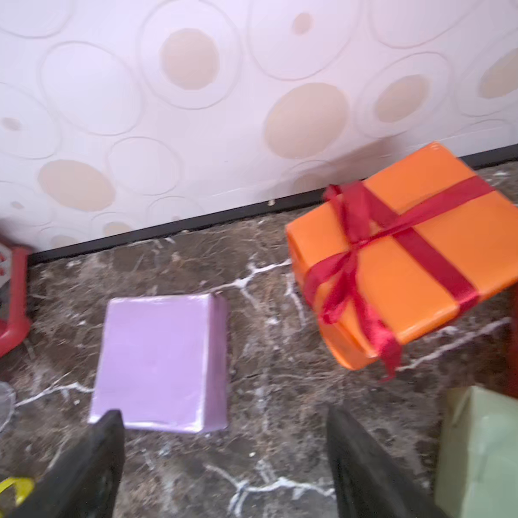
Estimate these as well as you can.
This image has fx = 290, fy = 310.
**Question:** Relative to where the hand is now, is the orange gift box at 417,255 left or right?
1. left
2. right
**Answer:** 2

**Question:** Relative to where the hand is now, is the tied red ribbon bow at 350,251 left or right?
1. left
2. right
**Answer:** 2

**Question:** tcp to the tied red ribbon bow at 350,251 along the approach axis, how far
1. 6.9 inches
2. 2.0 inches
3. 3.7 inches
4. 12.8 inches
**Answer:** 1

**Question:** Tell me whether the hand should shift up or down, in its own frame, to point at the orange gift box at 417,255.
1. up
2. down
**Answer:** 2

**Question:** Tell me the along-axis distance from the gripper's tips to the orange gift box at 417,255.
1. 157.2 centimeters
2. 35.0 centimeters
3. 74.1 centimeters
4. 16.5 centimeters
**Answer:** 4

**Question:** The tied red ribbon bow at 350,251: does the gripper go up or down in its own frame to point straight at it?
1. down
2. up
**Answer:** 1

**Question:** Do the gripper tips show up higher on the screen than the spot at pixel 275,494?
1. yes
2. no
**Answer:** 1

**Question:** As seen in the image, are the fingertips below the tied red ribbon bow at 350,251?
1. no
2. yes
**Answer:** 2

